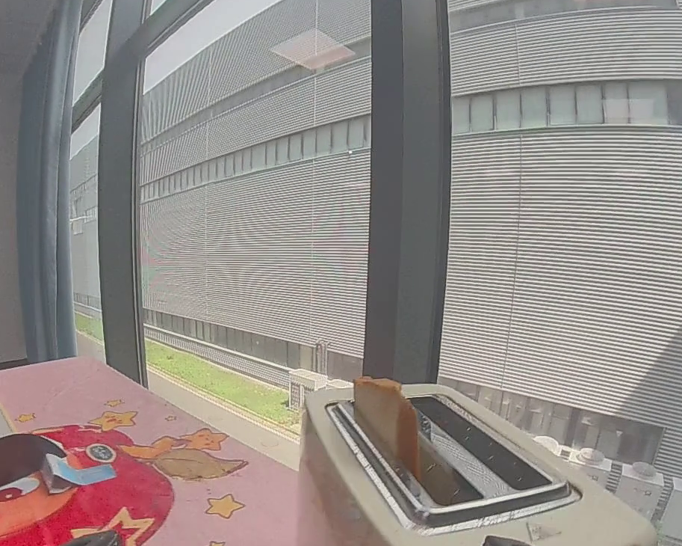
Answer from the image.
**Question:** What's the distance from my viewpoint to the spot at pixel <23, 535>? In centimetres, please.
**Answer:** 23.8

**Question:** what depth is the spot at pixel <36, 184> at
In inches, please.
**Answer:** 76.5

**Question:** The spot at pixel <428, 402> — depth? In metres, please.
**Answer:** 0.263

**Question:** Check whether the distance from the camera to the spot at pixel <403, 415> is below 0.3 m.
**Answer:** Yes.

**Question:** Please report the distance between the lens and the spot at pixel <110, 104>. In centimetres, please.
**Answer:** 155.0

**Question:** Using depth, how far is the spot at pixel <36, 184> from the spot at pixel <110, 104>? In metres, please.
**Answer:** 0.906

